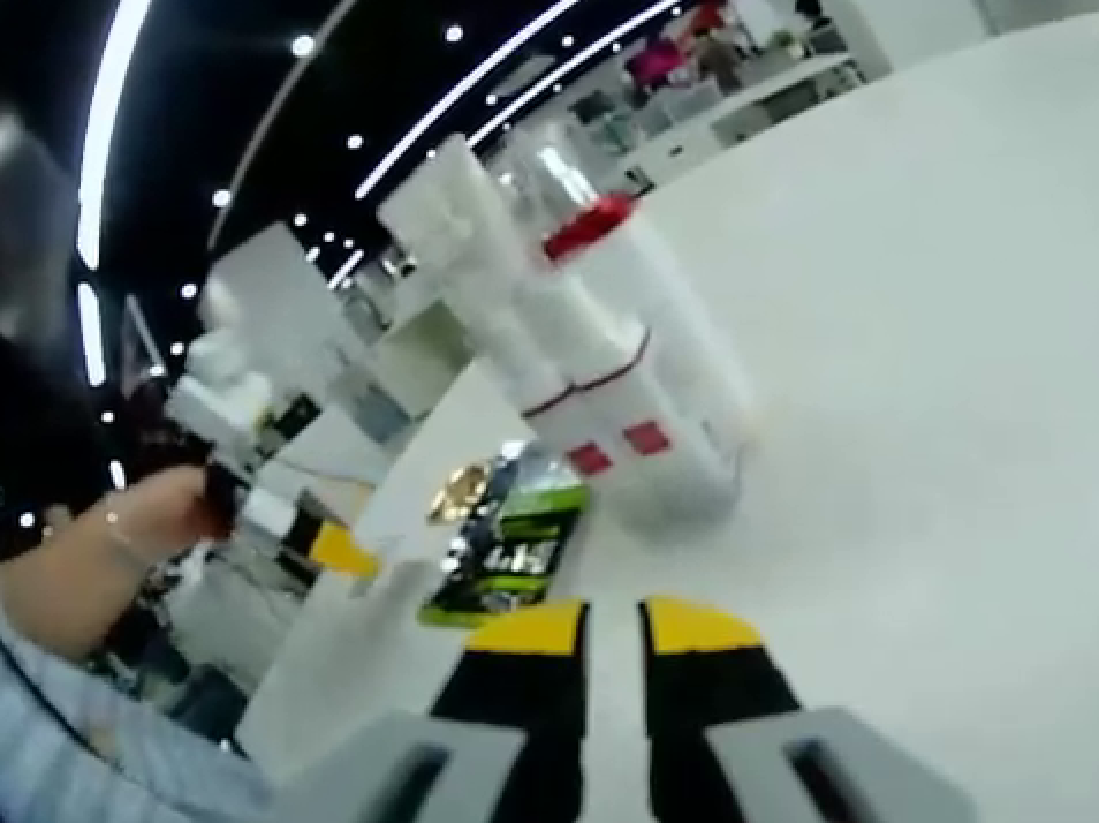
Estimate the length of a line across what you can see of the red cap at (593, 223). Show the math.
Actual size ≈ 3.9 cm
Opposite edges: (548, 258), (629, 196)
Apparent size = √((629 − 548)² + (258 − 196)²) = 102 px
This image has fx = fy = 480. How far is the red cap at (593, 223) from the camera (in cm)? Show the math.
Depth = focal length × actual size / apparent size = 480 × 3.9 / 102 = 18.4 cm
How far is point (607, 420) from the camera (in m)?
0.179
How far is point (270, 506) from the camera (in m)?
0.235
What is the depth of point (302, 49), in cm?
184.5
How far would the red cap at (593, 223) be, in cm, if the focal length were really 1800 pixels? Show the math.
Depth = focal length × actual size / apparent size = 1800 × 3.9 / 102 = 68.8 cm
